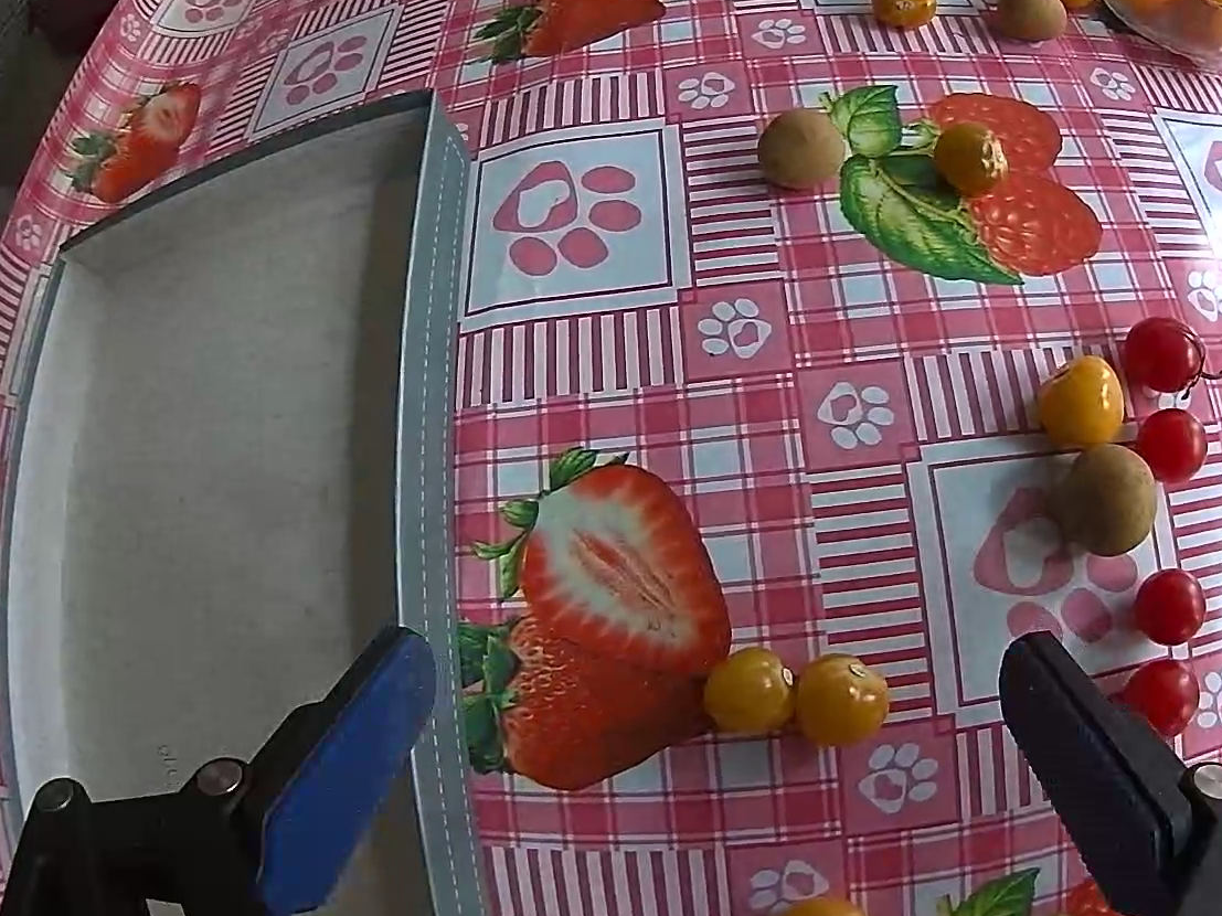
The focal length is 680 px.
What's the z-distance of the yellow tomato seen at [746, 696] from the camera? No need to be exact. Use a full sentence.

Along the camera's viewing axis, the yellow tomato seen at [746, 696] is 0.14 meters out.

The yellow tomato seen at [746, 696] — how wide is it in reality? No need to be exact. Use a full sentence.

The estimated width of the yellow tomato seen at [746, 696] is 0.02 meters.

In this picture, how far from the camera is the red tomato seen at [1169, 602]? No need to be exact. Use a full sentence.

From the lens, the red tomato seen at [1169, 602] is about 0.14 meters away.

